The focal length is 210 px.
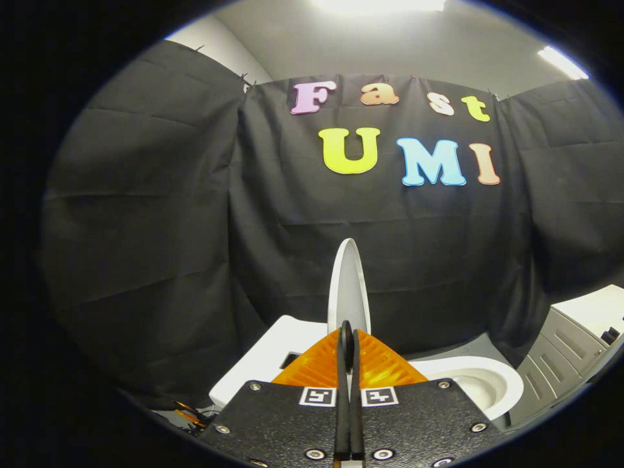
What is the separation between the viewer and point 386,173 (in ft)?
3.388

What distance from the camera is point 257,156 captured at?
1.083 meters

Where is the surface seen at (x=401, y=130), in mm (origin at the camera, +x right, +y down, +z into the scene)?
(476, -692, 1012)

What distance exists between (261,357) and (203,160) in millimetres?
982

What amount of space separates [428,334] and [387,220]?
2.716ft

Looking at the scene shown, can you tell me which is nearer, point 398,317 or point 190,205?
point 190,205

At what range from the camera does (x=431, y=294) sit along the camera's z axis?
97.8 centimetres

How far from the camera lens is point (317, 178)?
1091mm

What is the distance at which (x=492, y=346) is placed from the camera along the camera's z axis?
853 millimetres

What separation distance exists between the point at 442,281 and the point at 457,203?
502 mm

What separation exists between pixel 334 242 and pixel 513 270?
1.150m

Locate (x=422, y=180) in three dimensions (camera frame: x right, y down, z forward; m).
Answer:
(0.570, -0.338, 0.991)

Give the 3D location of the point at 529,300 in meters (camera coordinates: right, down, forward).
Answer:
(1.272, 0.460, 0.702)

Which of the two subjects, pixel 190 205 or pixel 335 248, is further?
pixel 335 248

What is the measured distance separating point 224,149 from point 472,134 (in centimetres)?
148.3

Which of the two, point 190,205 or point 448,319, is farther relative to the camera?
point 448,319

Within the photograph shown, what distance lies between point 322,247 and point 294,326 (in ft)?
2.095

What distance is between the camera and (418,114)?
0.985 metres

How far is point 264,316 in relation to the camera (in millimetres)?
1112

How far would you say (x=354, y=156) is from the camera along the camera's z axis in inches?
42.12

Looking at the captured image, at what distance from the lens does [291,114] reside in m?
1.114
